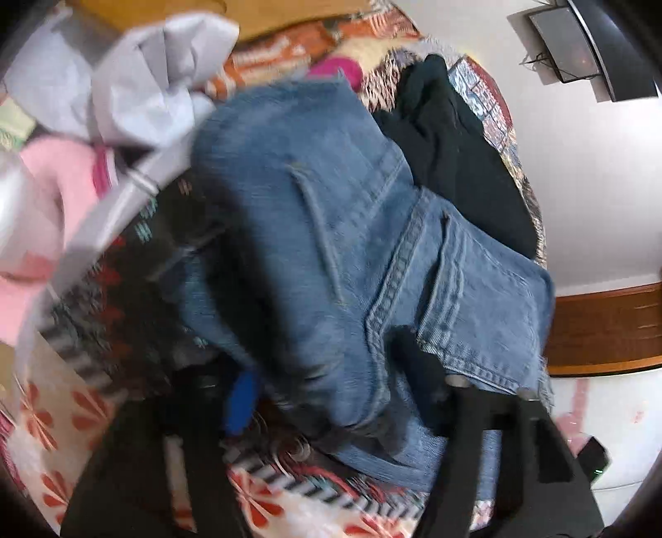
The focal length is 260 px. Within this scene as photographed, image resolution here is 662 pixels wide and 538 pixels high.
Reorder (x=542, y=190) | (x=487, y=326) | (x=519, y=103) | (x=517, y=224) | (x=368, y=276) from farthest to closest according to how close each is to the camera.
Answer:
1. (x=542, y=190)
2. (x=519, y=103)
3. (x=517, y=224)
4. (x=487, y=326)
5. (x=368, y=276)

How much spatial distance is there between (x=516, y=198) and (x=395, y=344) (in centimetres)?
34.8

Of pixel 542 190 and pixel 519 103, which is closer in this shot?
pixel 519 103

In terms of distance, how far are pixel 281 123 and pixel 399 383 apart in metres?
0.108

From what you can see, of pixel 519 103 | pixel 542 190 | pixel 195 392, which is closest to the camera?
pixel 195 392

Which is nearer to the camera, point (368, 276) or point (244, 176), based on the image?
point (244, 176)

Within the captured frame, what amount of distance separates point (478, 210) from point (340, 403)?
9.45 inches

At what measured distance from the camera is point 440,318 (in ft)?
0.387

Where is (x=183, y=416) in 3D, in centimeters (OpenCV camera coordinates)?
(-4.0, 4.1, 5.2)

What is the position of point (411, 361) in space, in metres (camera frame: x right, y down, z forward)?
(0.028, 0.034, 0.083)

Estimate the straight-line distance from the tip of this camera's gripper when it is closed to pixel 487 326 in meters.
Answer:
0.095

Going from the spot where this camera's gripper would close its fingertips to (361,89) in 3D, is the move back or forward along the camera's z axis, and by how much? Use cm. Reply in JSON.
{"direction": "forward", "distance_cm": 5.9}

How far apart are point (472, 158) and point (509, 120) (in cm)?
49.7

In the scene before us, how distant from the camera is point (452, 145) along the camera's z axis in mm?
234

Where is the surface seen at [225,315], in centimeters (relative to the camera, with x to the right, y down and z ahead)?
(-3.9, 1.8, 8.6)

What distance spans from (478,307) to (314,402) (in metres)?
0.112

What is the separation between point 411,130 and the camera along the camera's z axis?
0.217m

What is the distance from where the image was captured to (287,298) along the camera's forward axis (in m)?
0.077

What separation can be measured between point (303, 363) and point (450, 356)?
0.079m

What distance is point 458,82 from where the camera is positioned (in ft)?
1.258

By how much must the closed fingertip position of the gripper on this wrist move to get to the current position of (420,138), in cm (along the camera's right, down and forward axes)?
(8.9, -16.2, 8.7)

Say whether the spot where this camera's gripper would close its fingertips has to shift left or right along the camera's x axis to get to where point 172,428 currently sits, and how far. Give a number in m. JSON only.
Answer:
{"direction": "left", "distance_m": 0.042}

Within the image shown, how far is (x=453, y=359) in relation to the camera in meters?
0.112

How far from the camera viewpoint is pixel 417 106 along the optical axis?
0.790ft

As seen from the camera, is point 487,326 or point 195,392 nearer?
point 195,392

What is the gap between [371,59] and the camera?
21.8 cm

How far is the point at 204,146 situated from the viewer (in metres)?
0.063
